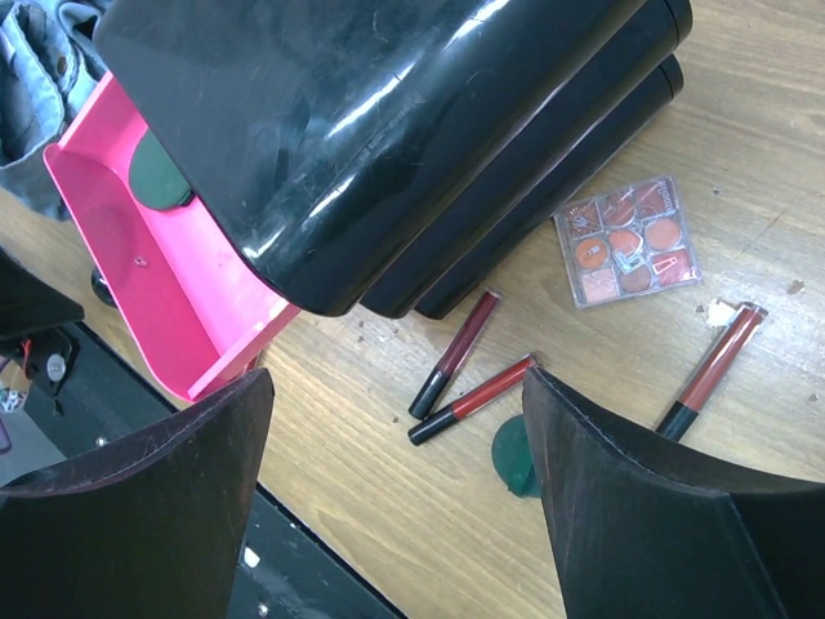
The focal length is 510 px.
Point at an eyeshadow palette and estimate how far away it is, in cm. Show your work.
Location: (625, 239)
Edge pixels: (613, 190), (639, 294)
Size in pixels = √((639 − 613)² + (294 − 190)²) = 107 px
Actual size ≈ 6.4 cm
Depth = focal length × actual size / size in pixels = 510 × 6.4 / 107 = 30.5 cm
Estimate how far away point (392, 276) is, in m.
0.242
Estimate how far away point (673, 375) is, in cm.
29.4
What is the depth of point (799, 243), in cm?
27.0
